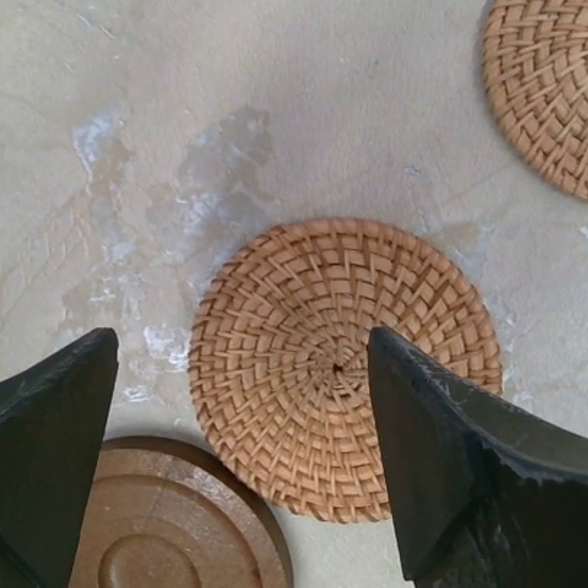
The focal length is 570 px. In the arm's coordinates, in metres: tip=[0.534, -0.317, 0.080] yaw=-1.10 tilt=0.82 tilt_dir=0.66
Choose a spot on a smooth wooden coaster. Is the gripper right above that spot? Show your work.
Smooth wooden coaster: pixel (171, 523)
Going straight down, the gripper lands at: (275, 312)
Offset right in the image ≈ -0.039 m
Offset up in the image ≈ -0.078 m
Image right, in the arm's axes = (cos(yaw), sin(yaw)) = (cos(-1.10), sin(-1.10)) = (0.454, -0.891)
Image up, in the arm's axes = (-sin(yaw), cos(yaw)) = (0.891, 0.454)
Move = offset right × image right + offset up × image up = -0.039 × (0.454, -0.891) + (-0.078) × (0.891, 0.454) = (-0.087, -0.001) m
Goal = tip + move = (0.534, -0.317) + (-0.087, -0.001) = (0.447, -0.318) m
Length of the move = √((-0.087)² + (-0.001)²) = 0.087 m
Lined up (within 0.02 m)? 0.087 ≥ 0.02, so no
